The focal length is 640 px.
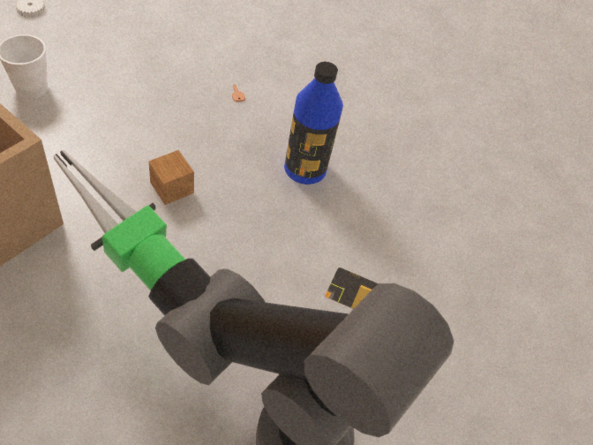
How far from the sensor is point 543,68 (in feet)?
4.091

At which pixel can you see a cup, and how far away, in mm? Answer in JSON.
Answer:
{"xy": [25, 74], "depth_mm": 979}

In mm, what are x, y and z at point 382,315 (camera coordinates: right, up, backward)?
(67, -73, -511)

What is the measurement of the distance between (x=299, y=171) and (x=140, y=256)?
357 mm

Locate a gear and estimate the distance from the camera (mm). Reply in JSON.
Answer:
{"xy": [30, 8], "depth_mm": 1148}

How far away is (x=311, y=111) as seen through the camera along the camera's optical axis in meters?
0.884

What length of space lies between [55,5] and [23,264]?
574 millimetres

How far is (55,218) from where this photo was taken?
2.853 feet

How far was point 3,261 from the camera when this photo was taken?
839 millimetres

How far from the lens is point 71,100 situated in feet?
3.409

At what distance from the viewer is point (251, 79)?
44.30 inches

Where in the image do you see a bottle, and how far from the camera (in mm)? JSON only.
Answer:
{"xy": [314, 126], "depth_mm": 898}

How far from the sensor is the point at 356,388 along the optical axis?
486 millimetres

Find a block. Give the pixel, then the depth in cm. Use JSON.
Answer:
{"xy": [171, 177], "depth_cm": 90.7}

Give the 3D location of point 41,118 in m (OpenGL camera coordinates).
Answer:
(-0.405, 0.165, -1.006)

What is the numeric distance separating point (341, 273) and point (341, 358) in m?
0.423

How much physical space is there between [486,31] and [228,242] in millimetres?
734

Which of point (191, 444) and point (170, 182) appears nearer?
point (191, 444)

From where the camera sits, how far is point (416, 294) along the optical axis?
1.718ft
